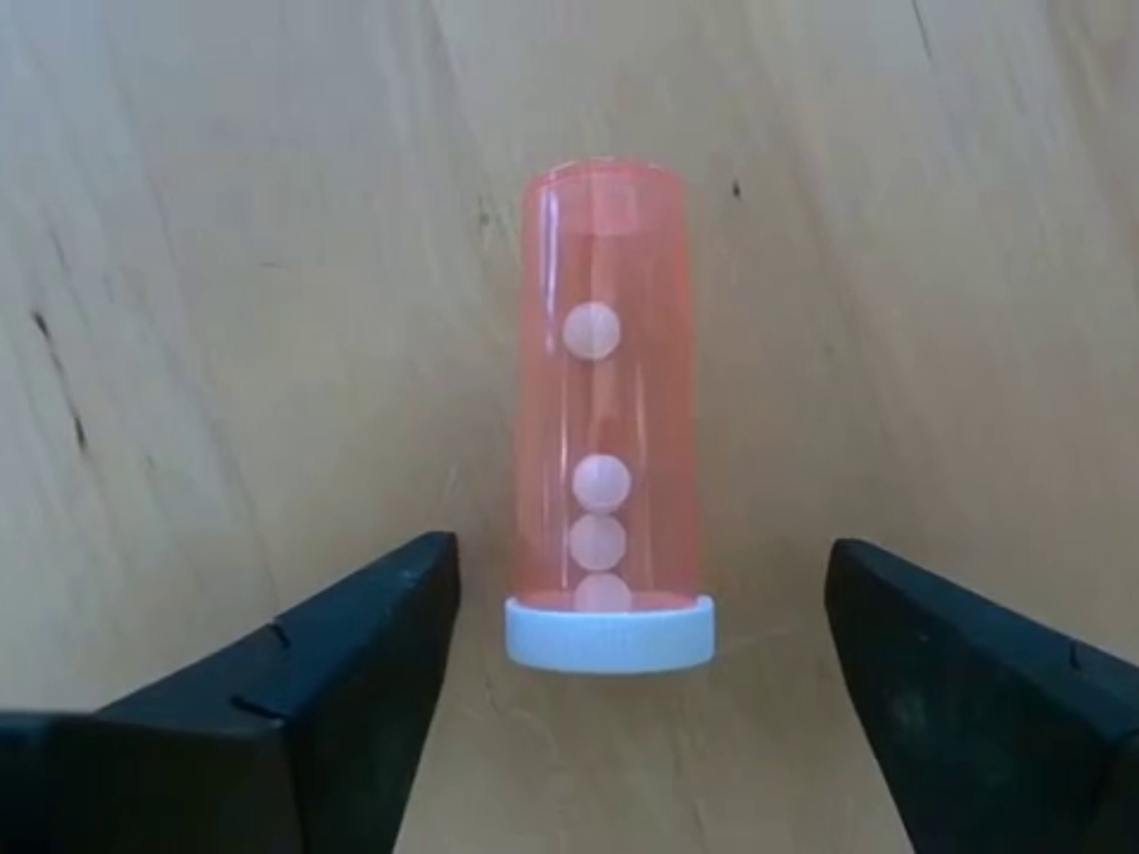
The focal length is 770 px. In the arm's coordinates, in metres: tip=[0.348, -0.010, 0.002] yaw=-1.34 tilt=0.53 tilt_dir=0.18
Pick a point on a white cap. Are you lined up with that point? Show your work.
White cap: at (570, 641)
Spot straight below the gripper: (635, 567)
Gap right in the image ≈ -0.010 m
Gap up in the image ≈ -0.009 m
Image right, in the arm's axes = (cos(yaw), sin(yaw)) = (cos(-1.34), sin(-1.34)) = (0.229, -0.973)
Image up, in the arm's axes = (-sin(yaw), cos(yaw)) = (0.973, 0.229)
Move = gap right · image right + gap up · image up = -0.010 · (0.229, -0.973) + (-0.009) · (0.973, 0.229) = (-0.011, 0.008) m
New position = tip + move = (0.348, -0.010) + (-0.011, 0.008) = (0.337, -0.002) m
Distance to move = √((-0.011)² + 0.008²) = 0.014 m
Lined up (within 0.02 m)? 0.014 < 0.02, so yes
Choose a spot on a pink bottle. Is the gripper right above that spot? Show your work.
Pink bottle: at (592, 300)
Spot straight below the gripper: (635, 567)
Gap right in the image ≈ -0.007 m
Gap up in the image ≈ 0.036 m
Image right, in the arm's axes = (cos(yaw), sin(yaw)) = (cos(-1.34), sin(-1.34)) = (0.229, -0.973)
Image up, in the arm's axes = (-sin(yaw), cos(yaw)) = (0.973, 0.229)
Move = gap right · image right + gap up · image up = -0.007 · (0.229, -0.973) + 0.036 · (0.973, 0.229) = (0.033, 0.015) m
New position = tip + move = (0.348, -0.010) + (0.033, 0.015) = (0.381, 0.005) m
Distance to move = √(0.033² + 0.015²) = 0.036 m
Lined up (within 0.02 m)? 0.036 ≥ 0.02, so no
